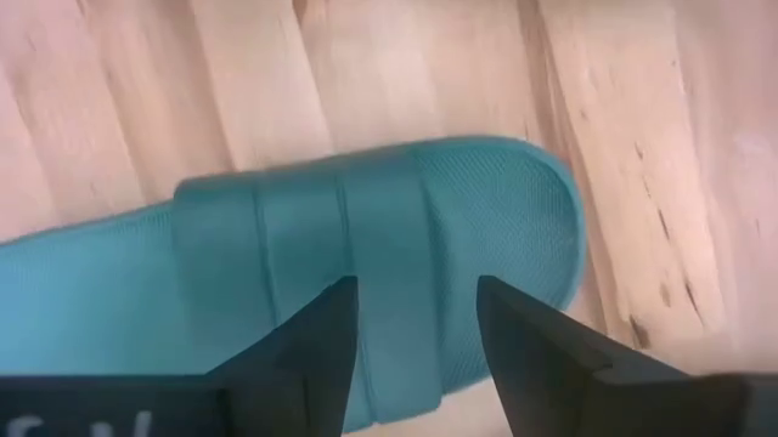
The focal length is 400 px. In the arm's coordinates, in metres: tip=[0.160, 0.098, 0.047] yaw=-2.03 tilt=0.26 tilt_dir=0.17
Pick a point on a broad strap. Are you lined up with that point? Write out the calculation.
Broad strap: pixel (395, 231)
Spot straight below the gripper: (427, 268)
Offset right in the picture ≈ -0.011 m
Offset up in the picture ≈ 0.013 m
Picture right, in the arm's axes = (cos(yaw), sin(yaw)) = (cos(-2.03), sin(-2.03)) = (-0.443, -0.896)
Picture up, in the arm's axes = (-sin(yaw), cos(yaw)) = (0.896, -0.443)
Move = offset right · picture right + offset up · picture up = -0.011 · (-0.443, -0.896) + 0.013 · (0.896, -0.443) = (0.017, 0.004) m
Goal = tip + move = (0.160, 0.098) + (0.017, 0.004) = (0.177, 0.102) m
Distance to move = √(0.017² + 0.004²) = 0.017 m
Lined up (within 0.02 m)? 0.017 < 0.02, so yes
